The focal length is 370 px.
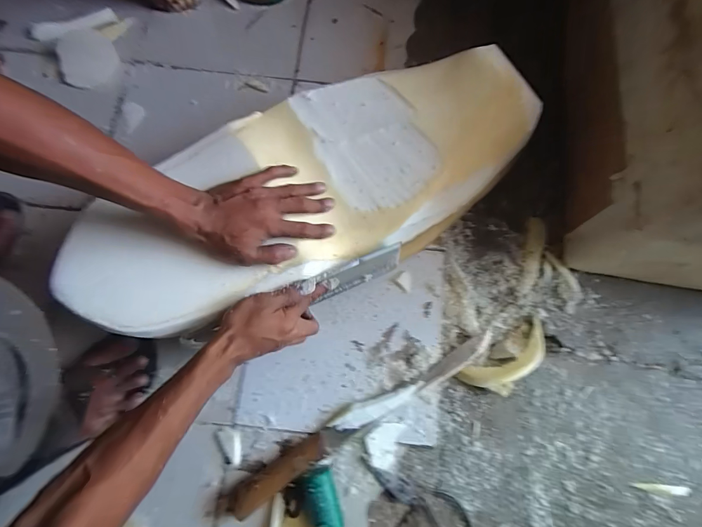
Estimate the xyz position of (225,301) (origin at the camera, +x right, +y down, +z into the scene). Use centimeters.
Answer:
(-15.4, 4.7, 44.8)

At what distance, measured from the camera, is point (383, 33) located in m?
0.704

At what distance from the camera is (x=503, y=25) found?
0.667 meters

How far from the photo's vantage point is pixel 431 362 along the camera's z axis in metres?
0.546

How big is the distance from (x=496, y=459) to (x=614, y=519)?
0.554 ft

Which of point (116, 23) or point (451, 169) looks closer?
point (451, 169)

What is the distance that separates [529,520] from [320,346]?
373 millimetres

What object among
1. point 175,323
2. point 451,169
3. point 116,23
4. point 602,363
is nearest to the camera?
point 175,323

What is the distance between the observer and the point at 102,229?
45.1cm

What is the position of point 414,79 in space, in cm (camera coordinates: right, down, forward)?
(9.4, -27.1, 54.0)

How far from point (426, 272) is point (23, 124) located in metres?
0.500

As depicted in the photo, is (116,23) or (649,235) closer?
(649,235)

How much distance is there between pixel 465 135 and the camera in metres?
0.504

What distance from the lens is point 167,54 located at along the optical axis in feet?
2.203

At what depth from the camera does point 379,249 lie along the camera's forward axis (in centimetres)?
48.0

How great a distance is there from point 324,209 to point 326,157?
8.3 centimetres

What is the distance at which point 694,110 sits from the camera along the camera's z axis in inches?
15.40

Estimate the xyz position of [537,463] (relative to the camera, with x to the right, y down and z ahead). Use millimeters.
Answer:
(267, 286, 525)

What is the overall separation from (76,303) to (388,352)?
1.330 ft

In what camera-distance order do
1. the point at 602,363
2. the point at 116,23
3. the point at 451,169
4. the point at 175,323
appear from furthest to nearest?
the point at 116,23 → the point at 602,363 → the point at 451,169 → the point at 175,323

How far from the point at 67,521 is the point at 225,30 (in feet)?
2.479

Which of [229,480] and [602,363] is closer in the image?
[229,480]

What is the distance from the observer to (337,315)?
0.566 m
